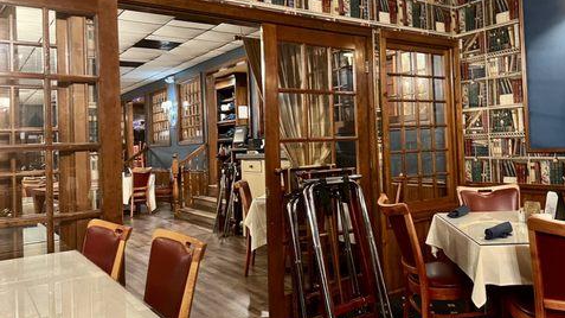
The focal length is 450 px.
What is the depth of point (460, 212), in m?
3.123
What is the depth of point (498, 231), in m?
2.414
